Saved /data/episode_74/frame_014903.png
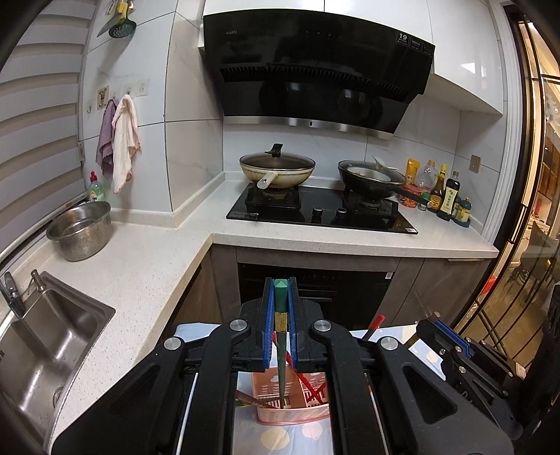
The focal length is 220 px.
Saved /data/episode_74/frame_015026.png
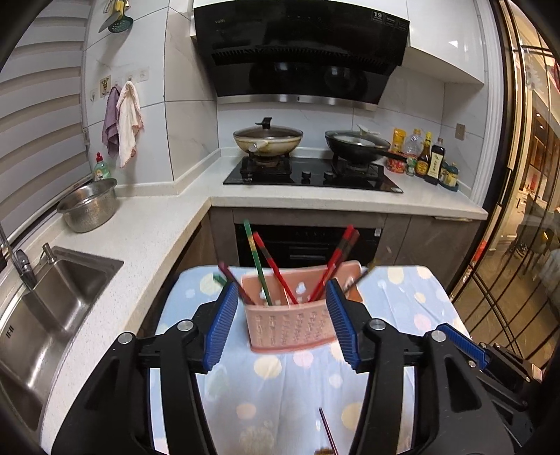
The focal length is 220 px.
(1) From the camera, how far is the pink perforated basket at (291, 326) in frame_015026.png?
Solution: In camera coordinates, the pink perforated basket at (291, 326) in frame_015026.png has a depth of 29.0 centimeters.
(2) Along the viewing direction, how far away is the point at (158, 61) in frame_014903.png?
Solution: The distance from the camera to the point at (158, 61) in frame_014903.png comes out to 42.7 centimeters.
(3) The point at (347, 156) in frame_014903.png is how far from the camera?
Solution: Looking through the camera, the point at (347, 156) in frame_014903.png is about 109.5 centimeters away.
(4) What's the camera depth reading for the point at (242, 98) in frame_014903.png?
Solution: The estimated depth of the point at (242, 98) in frame_014903.png from the camera is 88.1 centimeters.
